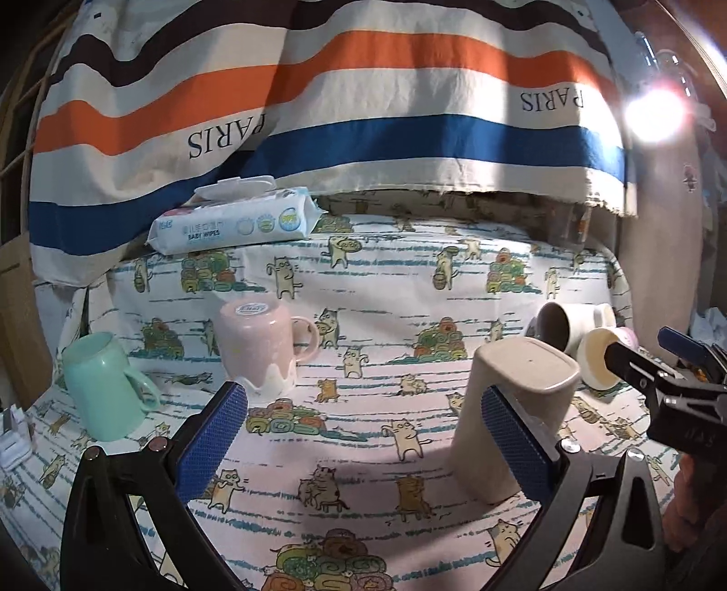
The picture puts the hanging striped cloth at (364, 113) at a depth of 0.31 meters.
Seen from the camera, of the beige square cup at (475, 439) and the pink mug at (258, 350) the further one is the pink mug.
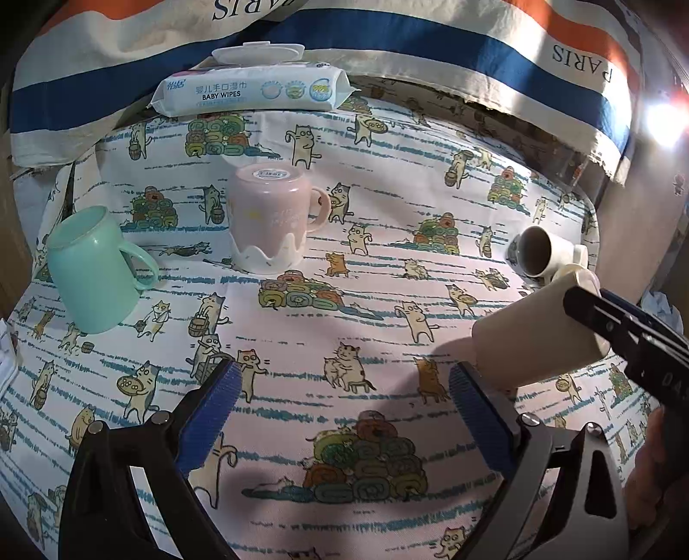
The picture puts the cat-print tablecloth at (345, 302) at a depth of 0.24 meters.
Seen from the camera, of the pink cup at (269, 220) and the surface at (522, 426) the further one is the pink cup at (269, 220).
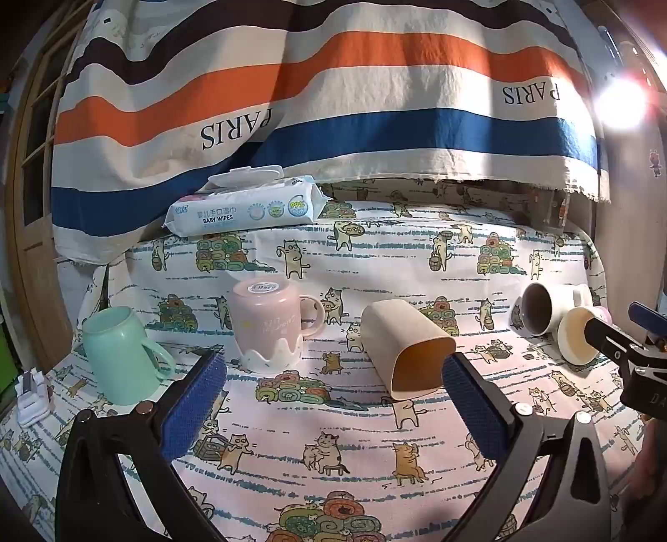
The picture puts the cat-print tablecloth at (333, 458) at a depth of 0.16 meters.
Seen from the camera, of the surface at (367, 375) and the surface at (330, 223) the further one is the surface at (330, 223).
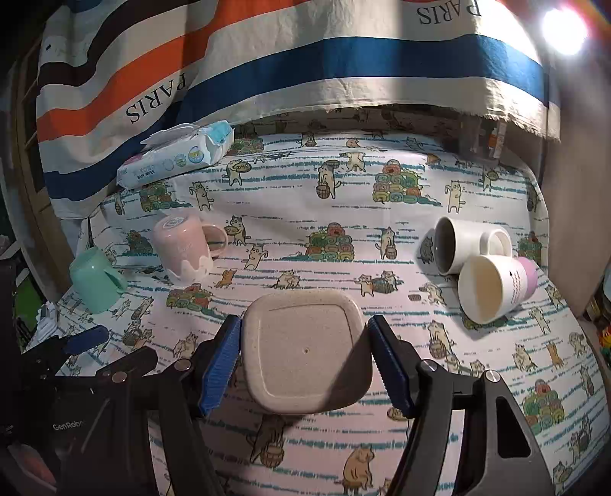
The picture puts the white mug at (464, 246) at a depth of 0.25 meters.
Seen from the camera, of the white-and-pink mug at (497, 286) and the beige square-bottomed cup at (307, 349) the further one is the white-and-pink mug.
